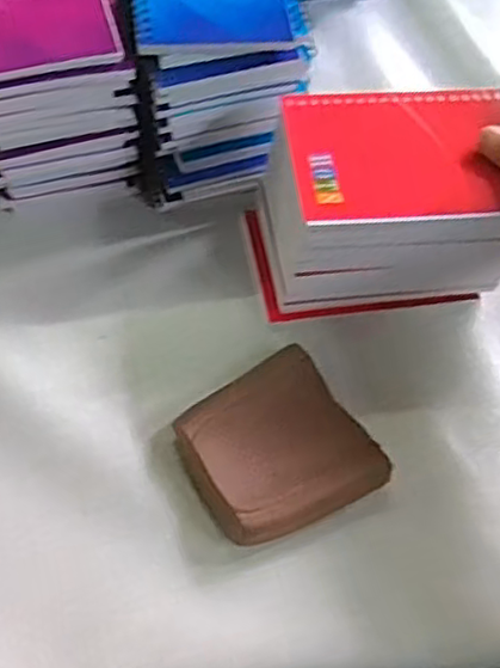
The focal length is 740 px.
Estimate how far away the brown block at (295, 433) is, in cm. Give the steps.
Opposite edges: (214, 524), (365, 427)
Actual size ≈ 9.4 cm
Size in pixels = √((365 - 214)² + (524 - 427)²) = 179 px
Depth = focal length · actual size / size in pixels = 740 · 9.4 / 179 = 38.9 cm
